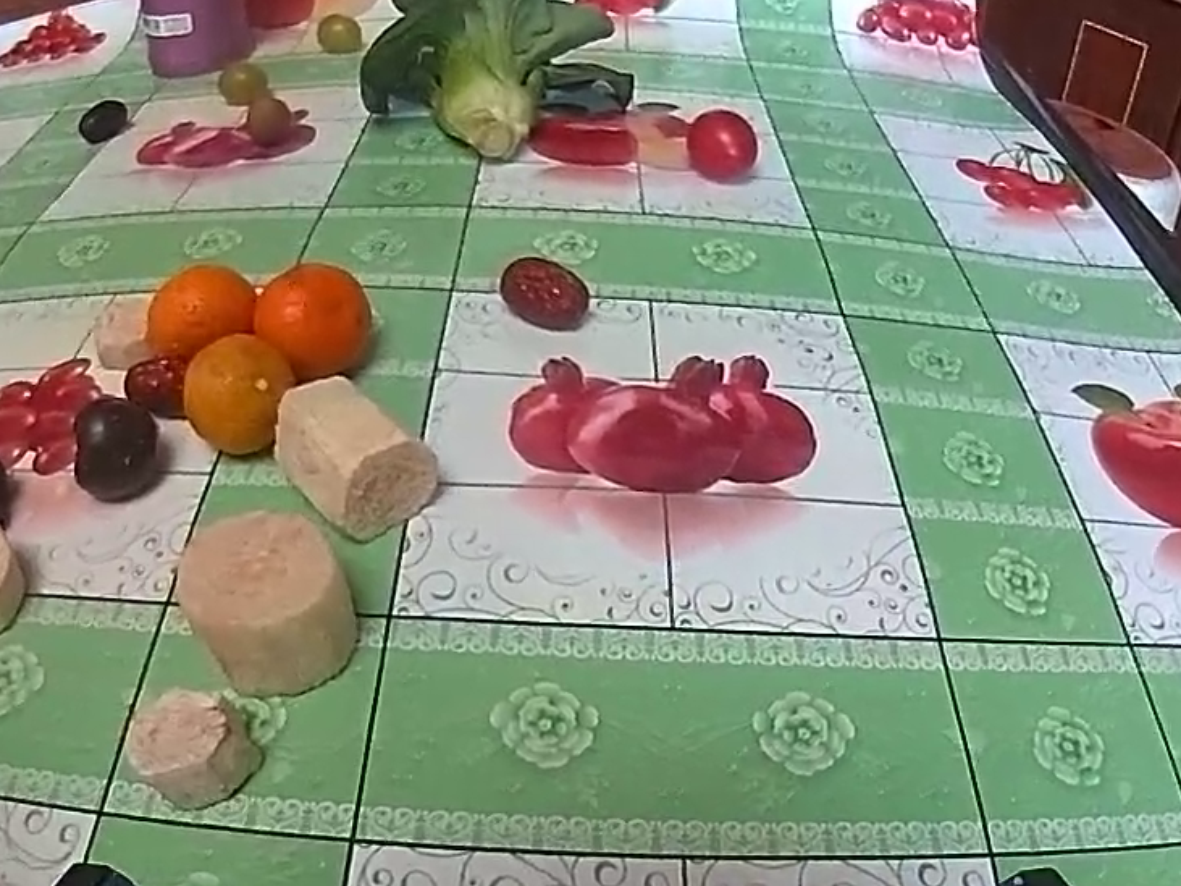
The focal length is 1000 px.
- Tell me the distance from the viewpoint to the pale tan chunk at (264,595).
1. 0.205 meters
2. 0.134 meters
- 1
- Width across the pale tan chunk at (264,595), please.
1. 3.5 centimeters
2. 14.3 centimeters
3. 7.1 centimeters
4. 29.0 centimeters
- 1
